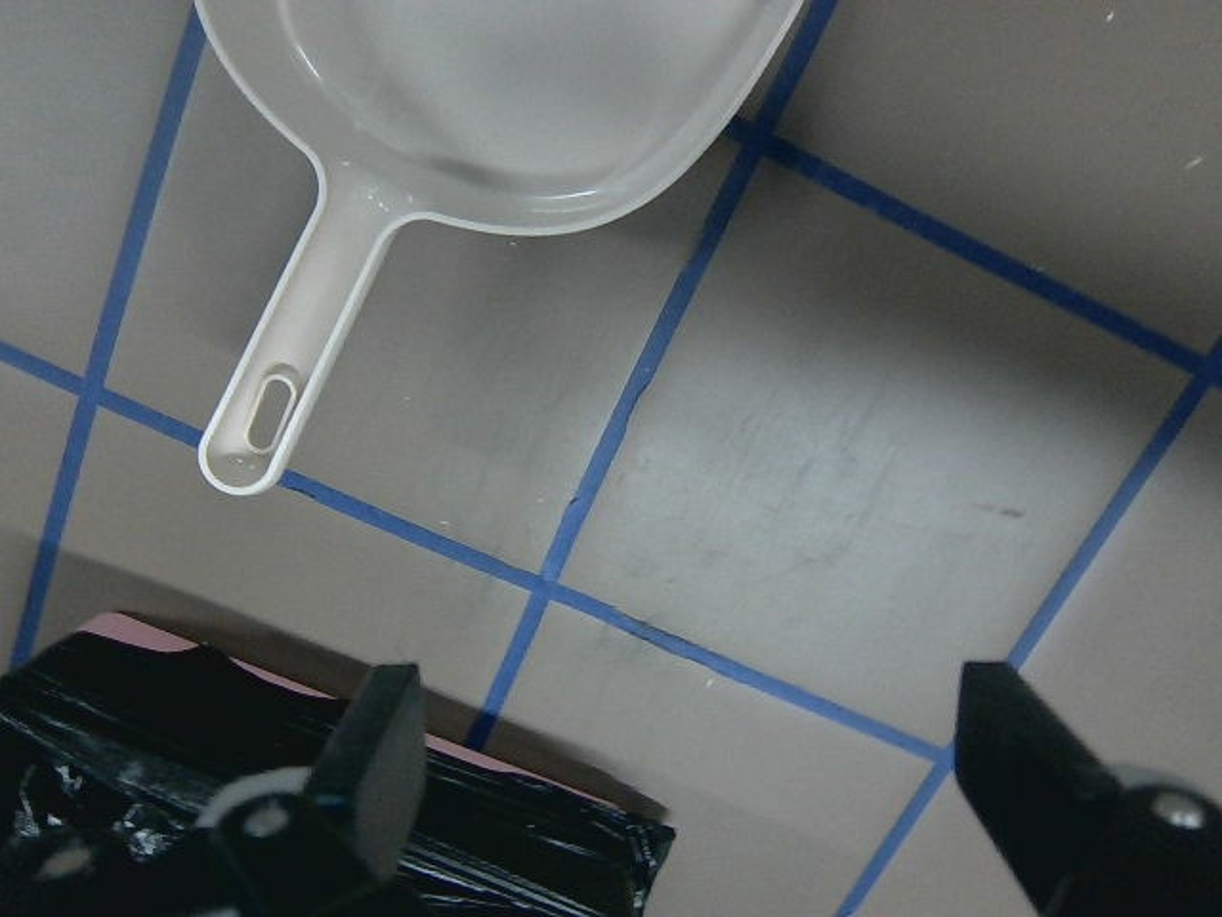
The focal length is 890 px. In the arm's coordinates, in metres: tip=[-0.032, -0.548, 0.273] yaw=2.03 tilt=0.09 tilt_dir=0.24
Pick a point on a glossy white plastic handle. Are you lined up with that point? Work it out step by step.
Glossy white plastic handle: pixel (281, 371)
Spot straight below the gripper: (674, 367)
Error right in the picture ≈ -0.151 m
Error up in the picture ≈ 0.018 m
Picture right, in the arm's axes = (cos(yaw), sin(yaw)) = (cos(2.03), sin(2.03)) = (-0.443, 0.896)
Picture up, in the arm's axes = (-sin(yaw), cos(yaw)) = (-0.896, -0.443)
Move = error right × picture right + error up × picture up = -0.151 × (-0.443, 0.896) + 0.018 × (-0.896, -0.443) = (0.051, -0.143) m
New position = tip + move = (-0.032, -0.548) + (0.051, -0.143) = (0.019, -0.691) m
Length of the move = √(0.051² + (-0.143)²) = 0.152 m
Lined up (within 0.02 m)? 0.152 ≥ 0.02, so no
